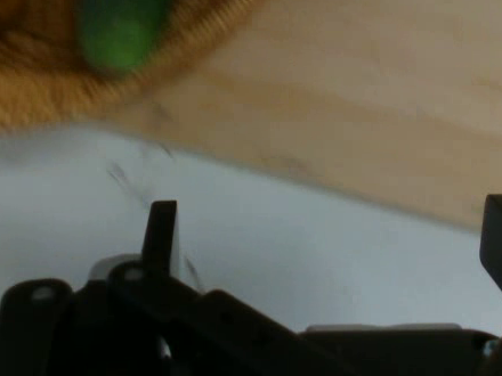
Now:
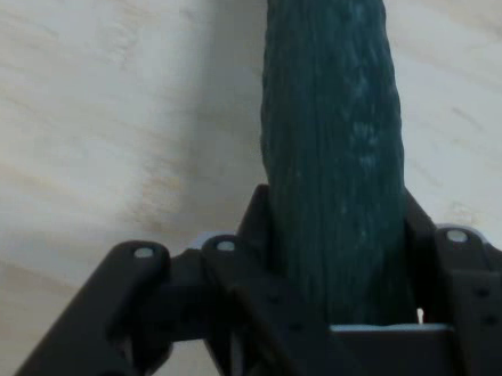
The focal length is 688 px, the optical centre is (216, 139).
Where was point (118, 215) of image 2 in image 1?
out of view
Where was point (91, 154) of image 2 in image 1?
out of view
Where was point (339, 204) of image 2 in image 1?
out of view
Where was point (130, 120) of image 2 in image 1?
out of view
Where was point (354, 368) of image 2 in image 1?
on the gripper
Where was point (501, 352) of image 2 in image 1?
on the gripper
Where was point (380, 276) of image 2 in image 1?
out of view
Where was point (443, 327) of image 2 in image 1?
on the gripper
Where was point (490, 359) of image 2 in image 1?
on the gripper
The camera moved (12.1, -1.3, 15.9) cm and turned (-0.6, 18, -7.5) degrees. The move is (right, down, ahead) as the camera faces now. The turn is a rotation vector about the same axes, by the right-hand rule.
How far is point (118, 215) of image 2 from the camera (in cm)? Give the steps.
In image 1: out of view, so can't triangulate
Depth by eye ≈ 21.3 cm
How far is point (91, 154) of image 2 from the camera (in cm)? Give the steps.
In image 1: out of view, so can't triangulate
Depth by eye ≈ 21.6 cm
